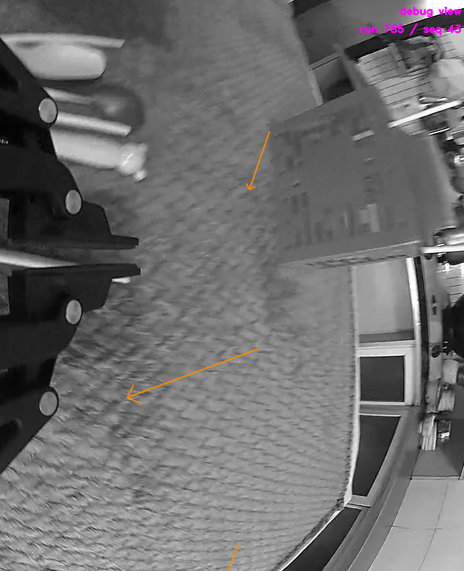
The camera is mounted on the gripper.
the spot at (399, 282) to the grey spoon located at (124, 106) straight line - 115 centimeters
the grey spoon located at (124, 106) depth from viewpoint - 15 centimeters
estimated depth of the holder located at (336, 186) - 24 centimeters
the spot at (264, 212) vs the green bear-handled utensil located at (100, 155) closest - the green bear-handled utensil located at (100, 155)
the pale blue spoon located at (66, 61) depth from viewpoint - 12 centimeters
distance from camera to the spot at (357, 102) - 22 centimeters
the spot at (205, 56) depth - 23 centimeters
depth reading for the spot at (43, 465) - 11 centimeters
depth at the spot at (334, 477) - 36 centimeters
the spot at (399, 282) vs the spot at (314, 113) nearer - the spot at (314, 113)
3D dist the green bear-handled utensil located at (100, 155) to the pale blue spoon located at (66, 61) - 7 centimeters
